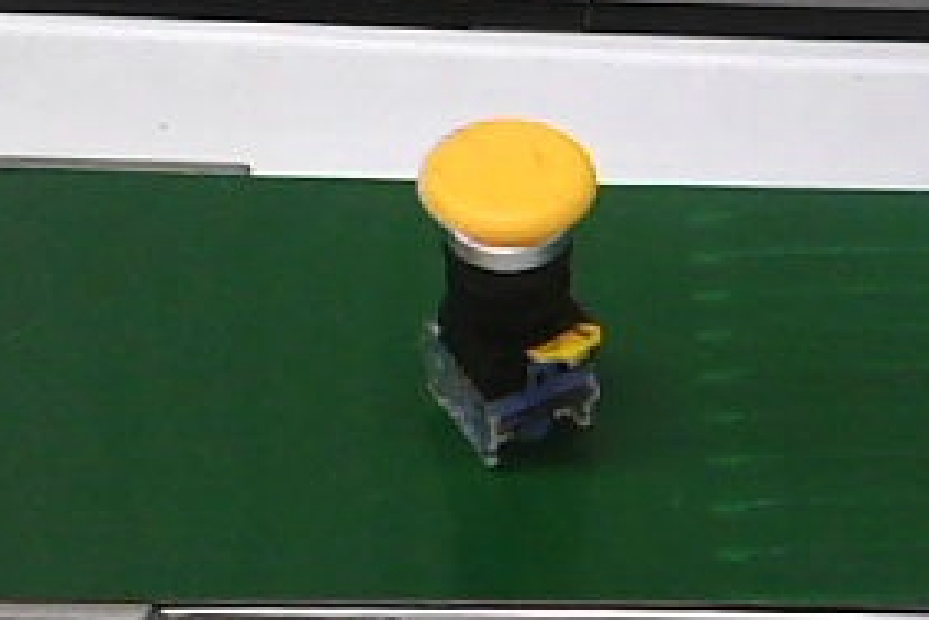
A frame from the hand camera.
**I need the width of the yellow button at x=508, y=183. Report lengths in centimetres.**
3.7cm

